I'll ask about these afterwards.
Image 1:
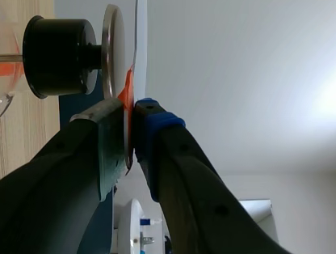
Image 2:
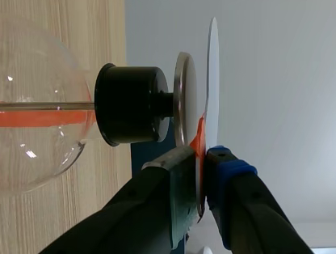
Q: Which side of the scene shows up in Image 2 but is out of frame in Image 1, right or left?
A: left
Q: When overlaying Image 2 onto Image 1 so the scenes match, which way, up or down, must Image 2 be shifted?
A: up
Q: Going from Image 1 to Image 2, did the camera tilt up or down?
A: up
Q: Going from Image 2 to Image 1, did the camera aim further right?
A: yes
